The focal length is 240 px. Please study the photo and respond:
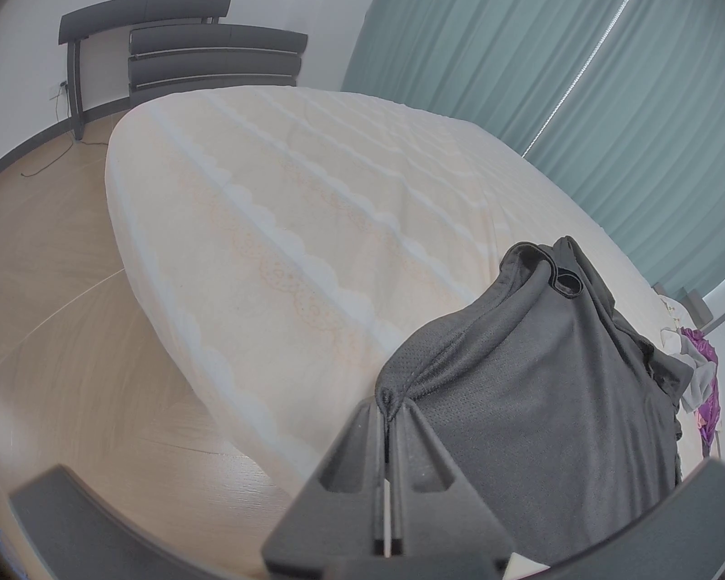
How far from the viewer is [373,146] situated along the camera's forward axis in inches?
10.72

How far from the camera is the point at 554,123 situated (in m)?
0.912

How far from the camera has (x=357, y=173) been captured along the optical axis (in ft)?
0.711

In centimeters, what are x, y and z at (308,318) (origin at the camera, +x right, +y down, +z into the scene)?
(-2.8, 1.5, 12.2)

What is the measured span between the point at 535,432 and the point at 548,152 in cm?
165.2

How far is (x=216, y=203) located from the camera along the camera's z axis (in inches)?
5.70

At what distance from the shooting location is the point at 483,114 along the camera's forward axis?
1167mm

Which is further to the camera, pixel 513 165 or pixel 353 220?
pixel 513 165

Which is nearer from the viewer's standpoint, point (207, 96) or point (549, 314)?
point (549, 314)

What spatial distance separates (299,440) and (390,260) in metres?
0.120

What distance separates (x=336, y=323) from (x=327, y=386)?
3.3 cm

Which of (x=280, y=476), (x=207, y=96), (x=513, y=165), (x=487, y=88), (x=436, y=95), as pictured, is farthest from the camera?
(x=436, y=95)

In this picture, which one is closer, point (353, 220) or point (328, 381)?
point (328, 381)

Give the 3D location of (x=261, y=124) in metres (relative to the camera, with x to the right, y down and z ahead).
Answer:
(-0.120, -0.188, 0.226)

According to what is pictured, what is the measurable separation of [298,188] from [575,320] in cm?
30.0

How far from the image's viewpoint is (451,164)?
33.1 centimetres

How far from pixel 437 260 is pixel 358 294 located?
7.6cm

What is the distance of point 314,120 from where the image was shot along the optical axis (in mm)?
273

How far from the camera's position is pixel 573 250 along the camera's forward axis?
10.14 inches

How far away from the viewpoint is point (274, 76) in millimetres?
1317

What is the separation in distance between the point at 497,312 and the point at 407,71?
2001 mm

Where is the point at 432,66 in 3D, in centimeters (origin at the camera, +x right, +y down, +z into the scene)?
(44.6, -155.4, 117.6)

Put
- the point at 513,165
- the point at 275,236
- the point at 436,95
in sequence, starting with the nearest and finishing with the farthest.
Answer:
the point at 275,236 → the point at 513,165 → the point at 436,95
